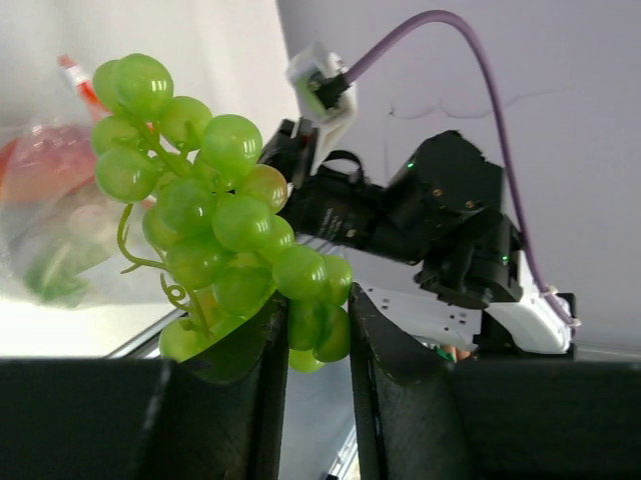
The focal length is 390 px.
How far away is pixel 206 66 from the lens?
547 millimetres

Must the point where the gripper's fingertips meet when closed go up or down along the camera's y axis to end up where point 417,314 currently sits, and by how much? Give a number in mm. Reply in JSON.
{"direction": "down", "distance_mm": 87}

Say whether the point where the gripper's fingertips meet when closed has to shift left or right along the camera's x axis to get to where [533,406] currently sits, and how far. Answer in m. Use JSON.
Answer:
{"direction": "right", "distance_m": 0.019}

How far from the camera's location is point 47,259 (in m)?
0.343

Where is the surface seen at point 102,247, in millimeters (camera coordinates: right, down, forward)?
(-205, 9, 367)

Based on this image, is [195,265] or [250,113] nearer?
[195,265]

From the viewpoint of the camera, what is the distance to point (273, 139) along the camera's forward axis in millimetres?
286

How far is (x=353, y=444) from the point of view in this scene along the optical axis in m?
0.947

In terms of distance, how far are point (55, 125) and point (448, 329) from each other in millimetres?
504

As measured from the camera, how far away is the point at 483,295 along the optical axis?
30.3cm

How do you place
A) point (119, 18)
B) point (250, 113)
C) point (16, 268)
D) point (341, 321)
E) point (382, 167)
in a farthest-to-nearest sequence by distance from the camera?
point (382, 167), point (250, 113), point (119, 18), point (16, 268), point (341, 321)

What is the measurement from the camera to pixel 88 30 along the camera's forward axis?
1.323ft

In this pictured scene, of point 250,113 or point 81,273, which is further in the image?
point 250,113

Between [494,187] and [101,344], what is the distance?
408 millimetres

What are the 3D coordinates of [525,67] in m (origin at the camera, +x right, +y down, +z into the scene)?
(0.334, -0.276, 0.628)

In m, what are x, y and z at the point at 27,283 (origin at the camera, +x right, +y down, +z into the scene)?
(-0.265, 0.042, 0.352)

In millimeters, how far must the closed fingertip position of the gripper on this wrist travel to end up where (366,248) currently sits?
163

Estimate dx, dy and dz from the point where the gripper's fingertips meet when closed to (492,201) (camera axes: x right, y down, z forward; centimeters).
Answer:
(11.0, -4.0, 9.4)

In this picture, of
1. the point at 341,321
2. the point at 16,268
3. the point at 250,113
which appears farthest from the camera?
the point at 250,113

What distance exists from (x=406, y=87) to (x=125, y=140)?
0.661 metres

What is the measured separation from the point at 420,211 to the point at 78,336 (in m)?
0.357

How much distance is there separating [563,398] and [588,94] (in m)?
0.741

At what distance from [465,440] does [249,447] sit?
0.042 meters

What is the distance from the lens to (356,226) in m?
0.291

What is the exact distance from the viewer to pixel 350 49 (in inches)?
28.74

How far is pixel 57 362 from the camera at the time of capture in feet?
0.114
